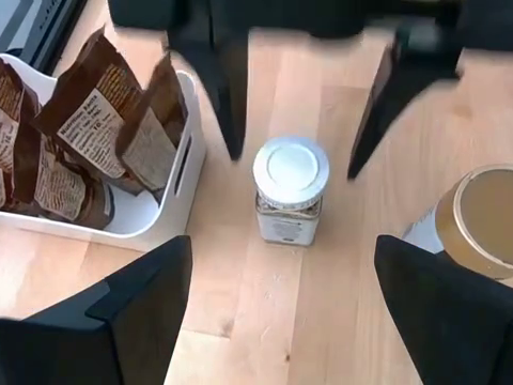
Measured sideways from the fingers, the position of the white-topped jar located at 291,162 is 14 mm to the right.
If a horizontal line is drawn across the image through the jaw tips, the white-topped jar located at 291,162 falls above it.
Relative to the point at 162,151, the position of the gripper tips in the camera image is lower.
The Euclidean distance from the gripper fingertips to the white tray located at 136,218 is 227 mm.
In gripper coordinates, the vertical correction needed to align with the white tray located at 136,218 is 69 mm down.
